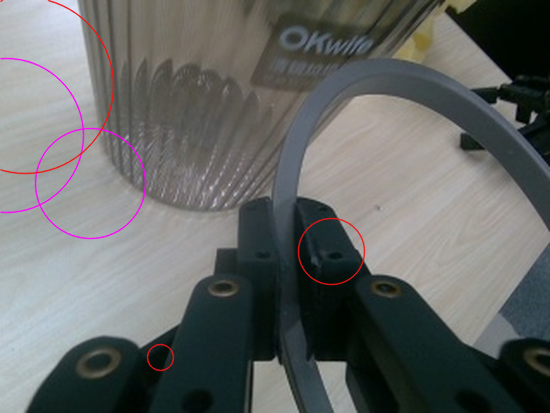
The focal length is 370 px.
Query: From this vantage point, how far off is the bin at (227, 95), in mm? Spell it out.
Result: one hundred seventy-five millimetres
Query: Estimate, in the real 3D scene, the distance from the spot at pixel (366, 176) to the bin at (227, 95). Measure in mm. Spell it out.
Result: two hundred fifty-four millimetres
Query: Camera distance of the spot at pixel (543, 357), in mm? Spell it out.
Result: sixty-two millimetres
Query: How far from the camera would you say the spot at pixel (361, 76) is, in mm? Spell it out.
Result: one hundred fifty-five millimetres
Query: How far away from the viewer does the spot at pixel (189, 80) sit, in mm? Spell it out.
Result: one hundred sixty-nine millimetres
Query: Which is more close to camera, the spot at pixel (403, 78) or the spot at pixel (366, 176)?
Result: the spot at pixel (403, 78)
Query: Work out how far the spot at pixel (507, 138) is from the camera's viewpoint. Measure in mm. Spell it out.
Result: one hundred ninety-four millimetres
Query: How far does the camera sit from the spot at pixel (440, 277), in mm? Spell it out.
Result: three hundred seventy-five millimetres
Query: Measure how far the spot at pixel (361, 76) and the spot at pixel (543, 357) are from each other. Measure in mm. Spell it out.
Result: one hundred twenty-one millimetres
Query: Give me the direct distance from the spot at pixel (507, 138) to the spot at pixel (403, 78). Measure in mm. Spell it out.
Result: sixty-six millimetres
